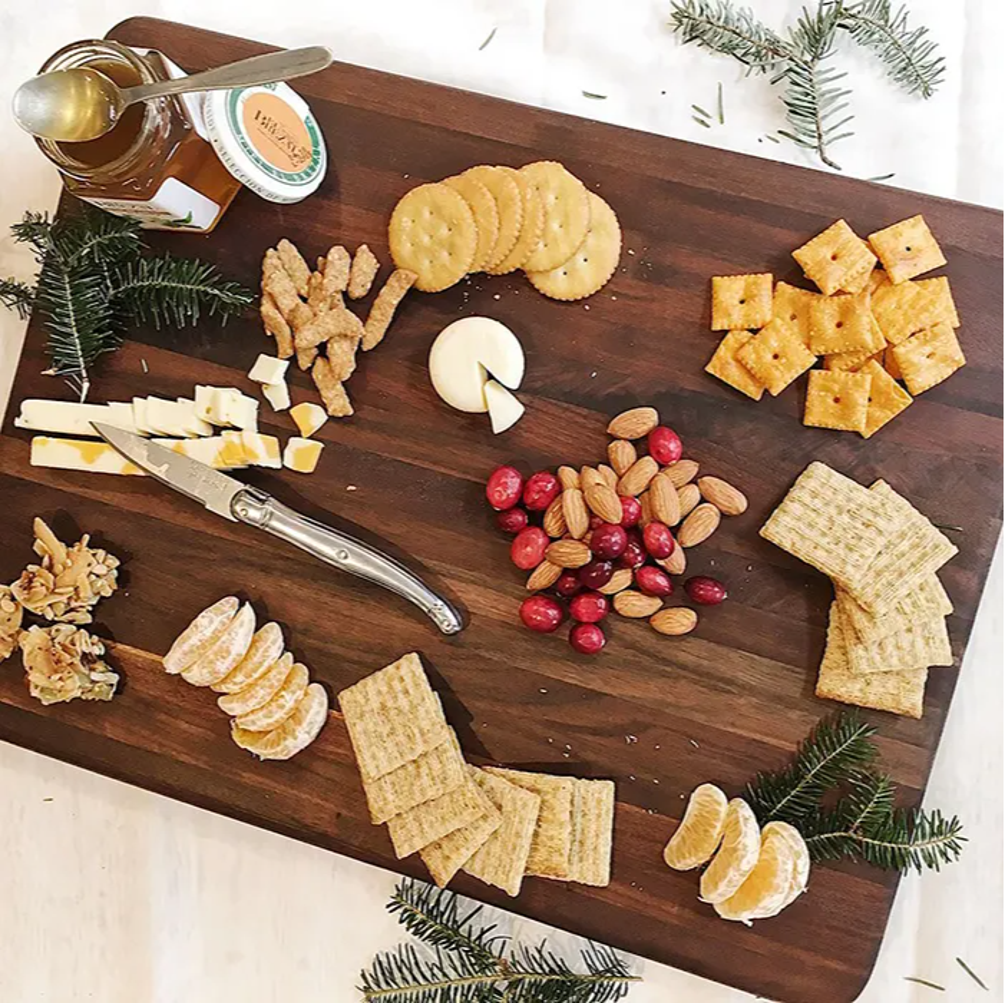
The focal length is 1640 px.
The real-world length of the cheese knife comes to approximately two hundred twelve millimetres.
The pile of almonds at column 612, row 533 is roughly ninety-three millimetres across.
The longest side of the metal spoon is approximately one hundred fifty millimetres.
Relative to the camera, the pile of almonds at column 612, row 533 sits at a depth of eight hundred twenty millimetres.
Along its longest axis, the pile of square crackers at column 468, row 794 measures one hundred sixty-three millimetres.
The breadth of the fir sprig on board at column 853, row 805 is about seventy millimetres.
